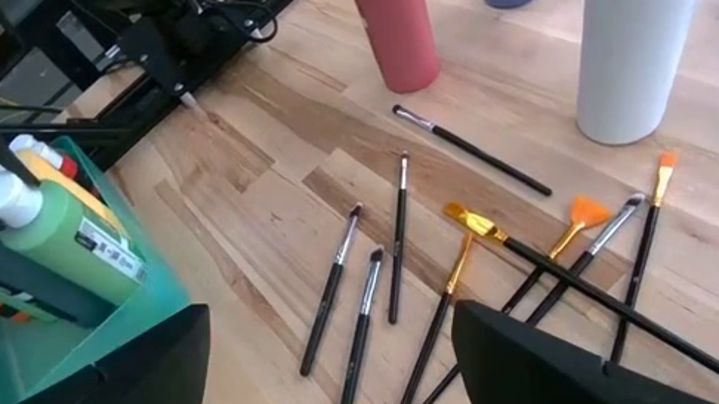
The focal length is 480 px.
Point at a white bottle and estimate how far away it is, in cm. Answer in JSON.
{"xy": [638, 0], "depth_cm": 22.9}
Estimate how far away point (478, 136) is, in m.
0.364
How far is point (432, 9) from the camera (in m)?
0.456
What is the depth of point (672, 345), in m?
0.243
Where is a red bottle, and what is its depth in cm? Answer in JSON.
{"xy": [409, 30], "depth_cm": 36.4}
